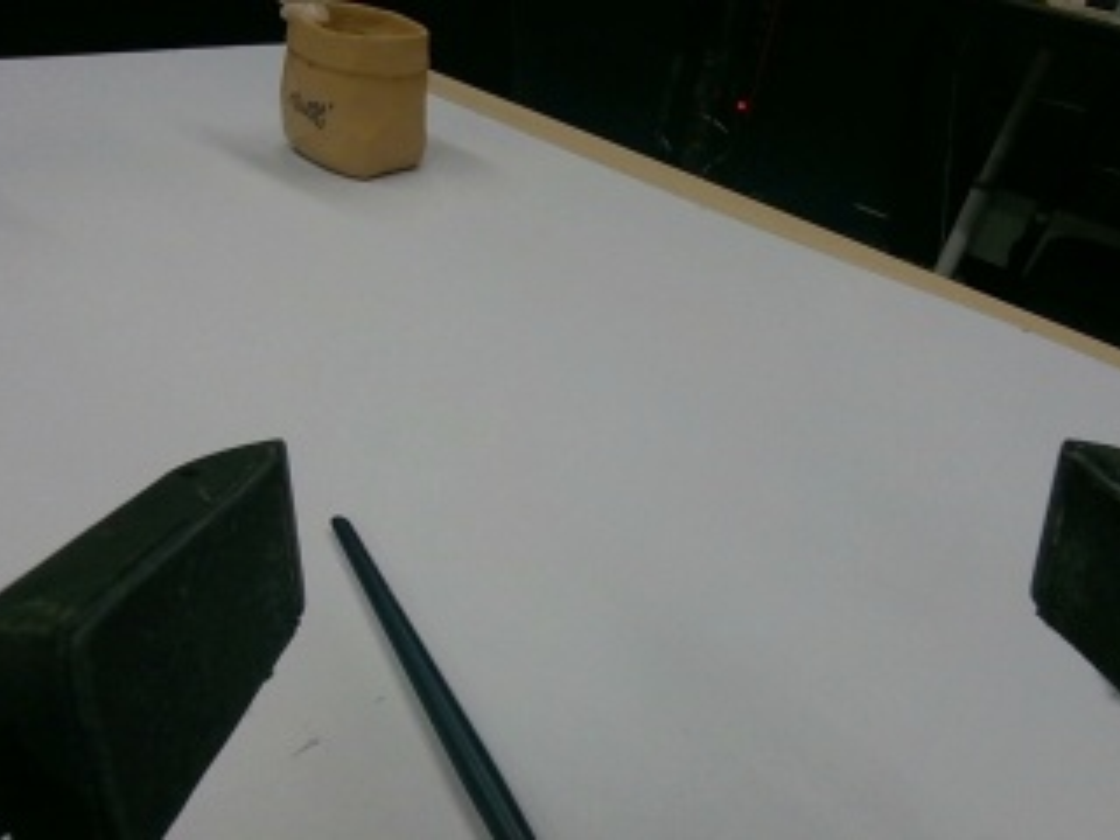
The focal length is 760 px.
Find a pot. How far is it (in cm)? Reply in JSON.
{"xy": [351, 92], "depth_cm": 40.1}
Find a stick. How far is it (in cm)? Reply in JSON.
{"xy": [432, 684], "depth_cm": 18.2}
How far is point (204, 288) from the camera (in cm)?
31.6
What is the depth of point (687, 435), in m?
0.286
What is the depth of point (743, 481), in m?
0.270
